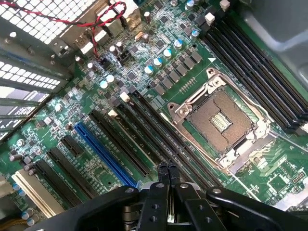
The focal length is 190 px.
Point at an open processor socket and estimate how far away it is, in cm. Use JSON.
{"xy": [223, 123], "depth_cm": 20.3}
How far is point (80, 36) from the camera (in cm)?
19.0
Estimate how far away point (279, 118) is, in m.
0.197
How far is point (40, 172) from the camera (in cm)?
19.9
